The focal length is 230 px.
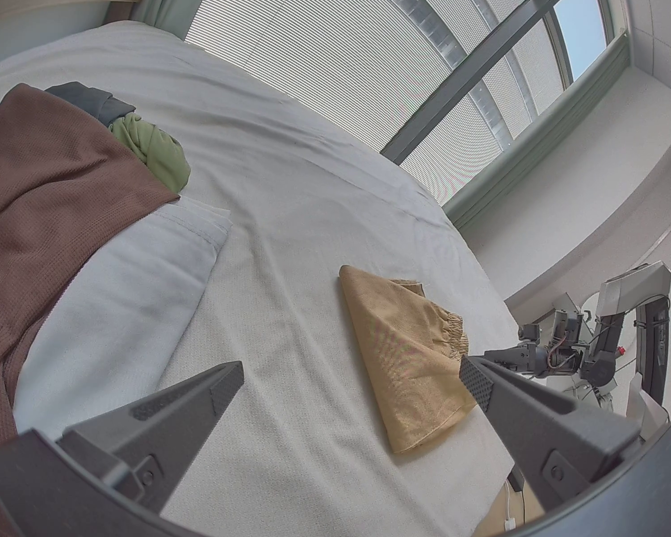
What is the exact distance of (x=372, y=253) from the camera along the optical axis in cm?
45.7

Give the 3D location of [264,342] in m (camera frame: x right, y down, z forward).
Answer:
(-0.071, 0.075, 0.225)

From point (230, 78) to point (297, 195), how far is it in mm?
580

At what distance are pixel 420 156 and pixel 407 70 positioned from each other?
1.883ft

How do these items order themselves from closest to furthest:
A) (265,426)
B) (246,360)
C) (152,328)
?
(152,328), (265,426), (246,360)

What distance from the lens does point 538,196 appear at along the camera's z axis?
149.8cm

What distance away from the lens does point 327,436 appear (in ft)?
0.656

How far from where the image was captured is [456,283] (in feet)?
2.199

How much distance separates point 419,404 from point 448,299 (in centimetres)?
37.6

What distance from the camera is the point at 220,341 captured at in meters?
0.199

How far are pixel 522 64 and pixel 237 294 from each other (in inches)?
80.52

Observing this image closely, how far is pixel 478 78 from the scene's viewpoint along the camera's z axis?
0.960 metres

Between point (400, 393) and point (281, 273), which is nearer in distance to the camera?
point (400, 393)

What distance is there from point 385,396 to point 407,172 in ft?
5.008

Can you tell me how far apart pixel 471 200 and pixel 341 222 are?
1724 mm

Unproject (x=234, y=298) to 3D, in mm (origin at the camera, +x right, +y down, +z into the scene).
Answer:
(-105, 32, 231)

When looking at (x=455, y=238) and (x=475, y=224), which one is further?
(x=475, y=224)

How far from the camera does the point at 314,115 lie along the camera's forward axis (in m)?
0.905

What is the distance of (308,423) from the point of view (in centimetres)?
19.9

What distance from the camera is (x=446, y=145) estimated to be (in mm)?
1375

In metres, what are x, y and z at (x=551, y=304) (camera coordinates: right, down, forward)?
(2.075, 0.391, 1.703)

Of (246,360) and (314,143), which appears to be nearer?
(246,360)

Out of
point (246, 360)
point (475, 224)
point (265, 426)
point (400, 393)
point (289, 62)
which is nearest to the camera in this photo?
point (265, 426)
